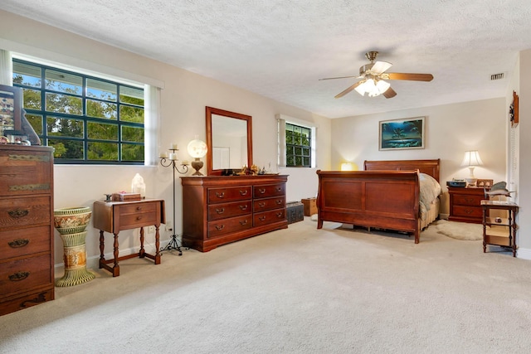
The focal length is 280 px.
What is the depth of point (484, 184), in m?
5.516
